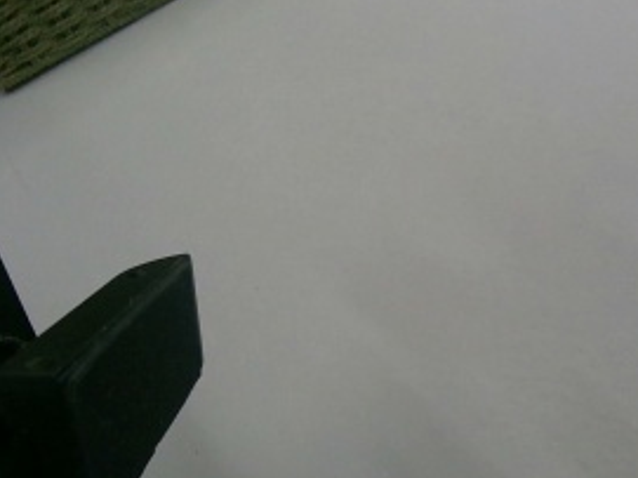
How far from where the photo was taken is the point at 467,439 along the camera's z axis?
185mm

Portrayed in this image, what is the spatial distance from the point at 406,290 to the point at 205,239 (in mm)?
107

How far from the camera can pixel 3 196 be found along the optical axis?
32.1cm

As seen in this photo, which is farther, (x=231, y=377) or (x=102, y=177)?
(x=102, y=177)

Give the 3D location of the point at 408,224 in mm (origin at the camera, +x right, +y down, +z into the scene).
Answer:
(43, -7, 242)

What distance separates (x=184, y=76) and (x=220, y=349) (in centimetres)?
19.2

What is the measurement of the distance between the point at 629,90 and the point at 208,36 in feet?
0.869

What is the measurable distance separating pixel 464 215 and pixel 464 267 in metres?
0.028

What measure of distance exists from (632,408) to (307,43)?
27.3 centimetres

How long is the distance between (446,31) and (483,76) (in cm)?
4.6

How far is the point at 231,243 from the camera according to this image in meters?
0.262

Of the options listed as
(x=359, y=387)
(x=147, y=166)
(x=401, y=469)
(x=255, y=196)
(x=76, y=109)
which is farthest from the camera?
(x=76, y=109)

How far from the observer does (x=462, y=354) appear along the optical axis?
20.2 centimetres

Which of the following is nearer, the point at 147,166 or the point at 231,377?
the point at 231,377

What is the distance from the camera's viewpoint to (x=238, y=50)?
34.3 centimetres

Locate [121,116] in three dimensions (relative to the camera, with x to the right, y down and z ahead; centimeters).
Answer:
(-12.0, -7.5, 33.5)

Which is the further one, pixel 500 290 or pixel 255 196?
pixel 255 196

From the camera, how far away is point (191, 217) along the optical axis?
10.93 inches

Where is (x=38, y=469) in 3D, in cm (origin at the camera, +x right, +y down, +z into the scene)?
(-3.2, 2.7, 6.3)

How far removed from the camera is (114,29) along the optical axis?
38.2 cm

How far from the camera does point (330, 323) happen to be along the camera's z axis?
225 millimetres

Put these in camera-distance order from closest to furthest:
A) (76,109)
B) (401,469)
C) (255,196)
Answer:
1. (401,469)
2. (255,196)
3. (76,109)

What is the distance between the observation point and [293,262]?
247mm
